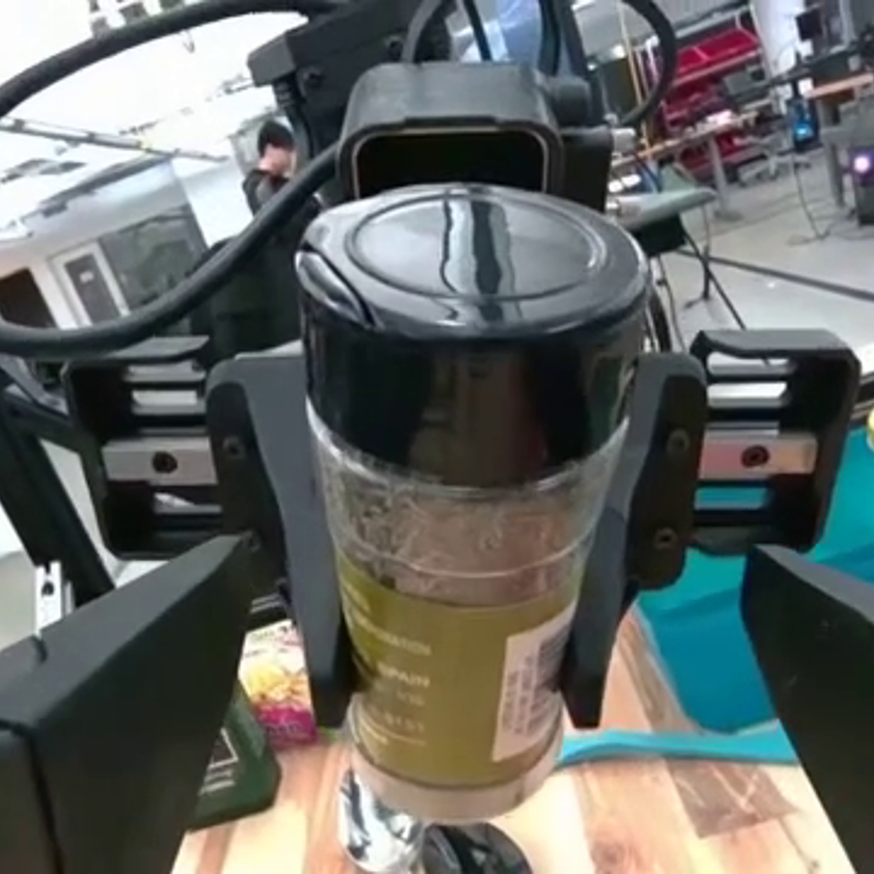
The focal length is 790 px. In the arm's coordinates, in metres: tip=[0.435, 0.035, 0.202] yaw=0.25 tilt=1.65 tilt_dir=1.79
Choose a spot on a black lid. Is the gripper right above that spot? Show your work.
Black lid: pixel (472, 280)
Going straight down, the gripper lands at: (504, 575)
Error right in the image ≈ 0.008 m (measured parallel to the ground, though from here the point appears left of the landing spot)
Error up in the image ≈ -0.007 m (measured parallel to the ground, though from here the point appears above the landing spot)
Image right, in the arm's axes = (cos(yaw), sin(yaw)) = (cos(0.25), sin(0.25)) = (0.969, 0.247)
Image up, in the arm's axes = (-sin(yaw), cos(yaw)) = (-0.247, 0.969)
Move = error right × image right + error up × image up = 0.008 × (0.969, 0.247) + (-0.007) × (-0.247, 0.969) = (0.009, -0.005) m
Goal = tip + move = (0.435, 0.035) + (0.009, -0.005) = (0.444, 0.030) m
Length of the move = √(0.009² + (-0.005)²) = 0.010 m
Lined up (within 0.02 m)? 0.010 < 0.02, so yes
